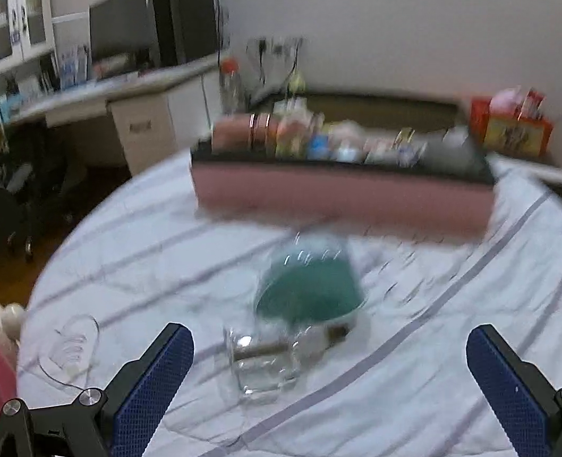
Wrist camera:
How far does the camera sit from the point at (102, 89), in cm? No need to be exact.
115 cm
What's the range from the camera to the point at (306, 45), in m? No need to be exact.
1.26 m
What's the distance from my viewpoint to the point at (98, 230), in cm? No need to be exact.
31 cm
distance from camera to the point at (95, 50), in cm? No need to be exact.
139 cm
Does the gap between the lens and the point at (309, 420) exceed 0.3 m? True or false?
false
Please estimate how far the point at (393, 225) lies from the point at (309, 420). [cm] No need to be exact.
18 cm
